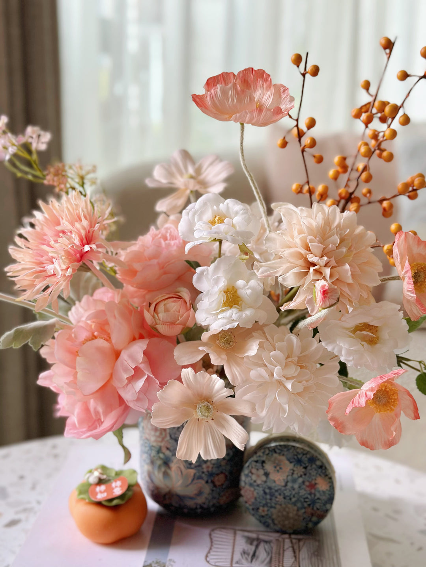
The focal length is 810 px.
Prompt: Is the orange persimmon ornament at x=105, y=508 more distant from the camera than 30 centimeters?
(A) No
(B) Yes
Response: B

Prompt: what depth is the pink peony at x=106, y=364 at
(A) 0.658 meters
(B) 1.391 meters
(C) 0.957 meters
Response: A

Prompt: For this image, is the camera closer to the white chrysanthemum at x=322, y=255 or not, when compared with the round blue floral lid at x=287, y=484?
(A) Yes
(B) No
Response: A

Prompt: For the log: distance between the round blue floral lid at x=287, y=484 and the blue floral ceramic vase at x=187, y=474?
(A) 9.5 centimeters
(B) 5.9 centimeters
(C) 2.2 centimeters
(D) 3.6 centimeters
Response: A

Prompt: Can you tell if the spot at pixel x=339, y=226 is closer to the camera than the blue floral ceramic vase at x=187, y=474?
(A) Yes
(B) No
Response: A

